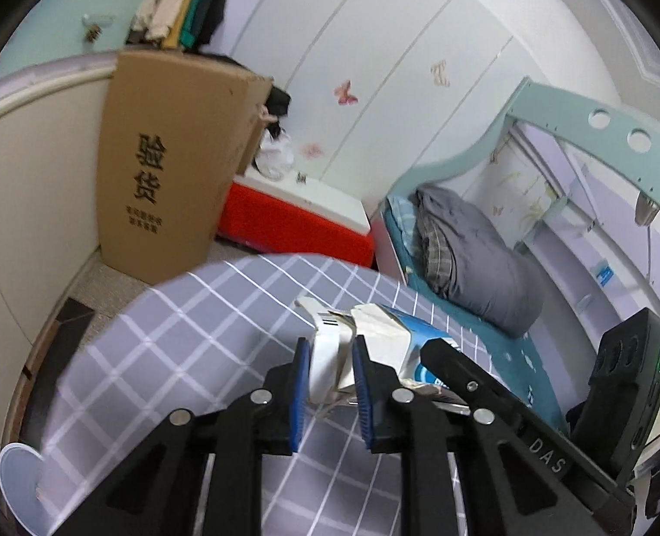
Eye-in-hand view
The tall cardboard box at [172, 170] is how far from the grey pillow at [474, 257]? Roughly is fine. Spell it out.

One hundred thirteen centimetres.

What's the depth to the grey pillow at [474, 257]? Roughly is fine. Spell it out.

Ninety-nine centimetres.

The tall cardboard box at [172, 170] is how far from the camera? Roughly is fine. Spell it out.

Sixty-two centimetres.

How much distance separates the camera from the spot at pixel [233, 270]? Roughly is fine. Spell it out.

Twenty-four centimetres.

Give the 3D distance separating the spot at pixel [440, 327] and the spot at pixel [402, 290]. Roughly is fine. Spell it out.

Eight centimetres.

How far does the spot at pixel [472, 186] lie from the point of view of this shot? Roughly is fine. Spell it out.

One hundred forty-one centimetres.

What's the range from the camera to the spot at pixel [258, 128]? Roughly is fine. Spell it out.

Ninety-four centimetres.

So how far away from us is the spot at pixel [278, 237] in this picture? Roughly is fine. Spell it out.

One hundred twenty-one centimetres.

